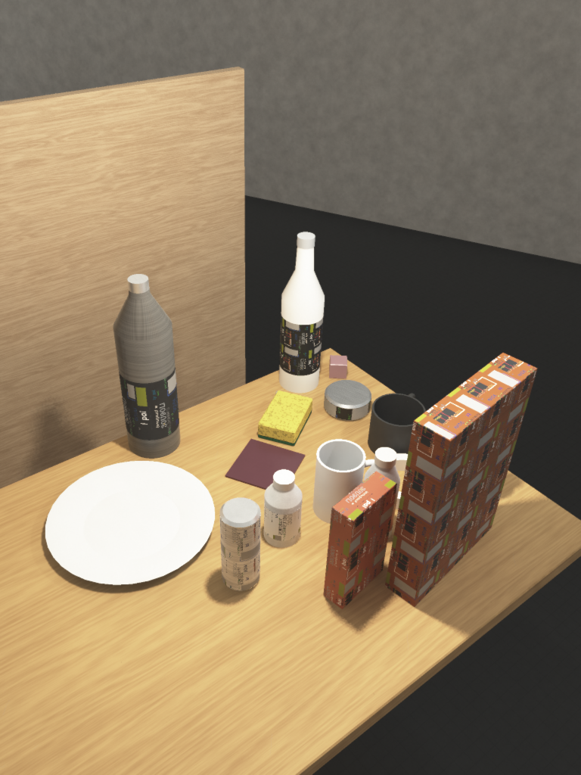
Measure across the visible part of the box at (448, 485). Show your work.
Real size ≈ 33.6 cm
Endpoints: (414, 606), (483, 367)
Apparent size = sqrt((483 - 414)^2 + (606 - 367)^2) = 249 px
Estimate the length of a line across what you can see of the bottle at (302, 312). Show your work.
Real size ≈ 7.3 cm
Endpoints: (281, 311), (323, 313)
Apparent size = sqrt((323 - 281)^2 + (313 - 311)^2) = 42 px
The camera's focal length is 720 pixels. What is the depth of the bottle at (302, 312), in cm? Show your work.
Depth = focal length * real size / apparent size = 720 * 7.3 / 42 = 125.1 cm
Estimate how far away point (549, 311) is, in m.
3.366
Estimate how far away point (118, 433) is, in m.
1.667
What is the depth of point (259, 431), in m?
1.242
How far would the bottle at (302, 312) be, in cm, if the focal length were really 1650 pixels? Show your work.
Depth = focal length * real size / apparent size = 1650 * 7.3 / 42 = 286.8 cm
